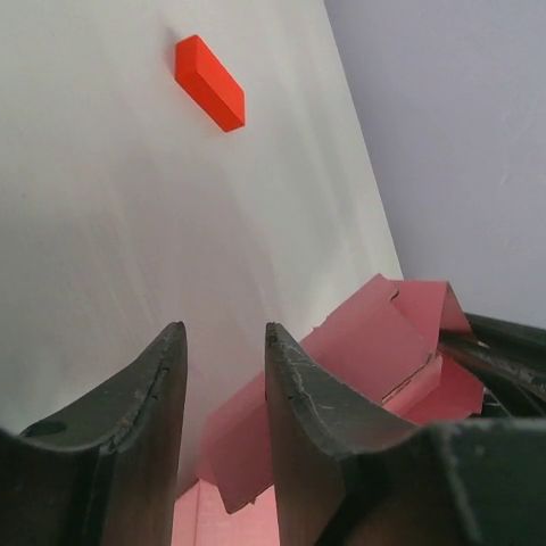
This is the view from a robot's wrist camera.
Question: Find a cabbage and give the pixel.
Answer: No cabbage in view.

